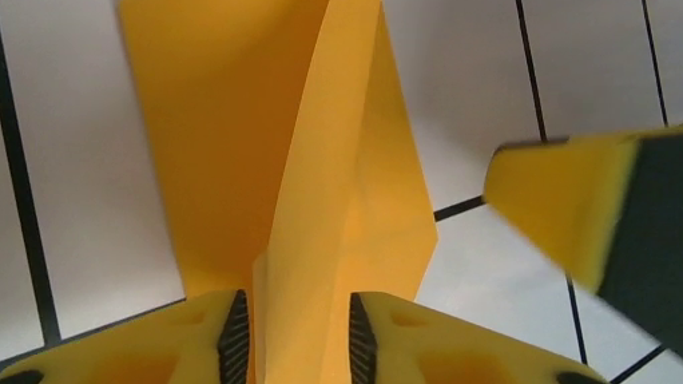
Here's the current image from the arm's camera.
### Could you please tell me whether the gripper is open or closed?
The gripper is open, with a gap between its two fingers.

### How much lateral travel brings the tool tip in line with the paper located at (267, 119)? Roughly is fine.
left: 9mm

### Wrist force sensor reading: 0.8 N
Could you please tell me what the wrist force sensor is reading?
0.8 N

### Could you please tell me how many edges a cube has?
A cube has twelve edges.

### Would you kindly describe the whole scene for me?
A thin, folded yellow-orange sheet lies on a pale surface crossed by dark lines. Two yellow gripper fingers with black ridged tips reach in from the bottom edge. A blurry yellow and black object also juts in from the right.

### How far should I advance the hand so its fingertips are level with the paper located at (267, 119)? Roughly is fine.
79mm

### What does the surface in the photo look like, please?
Whitish, tile-like, with dark lines

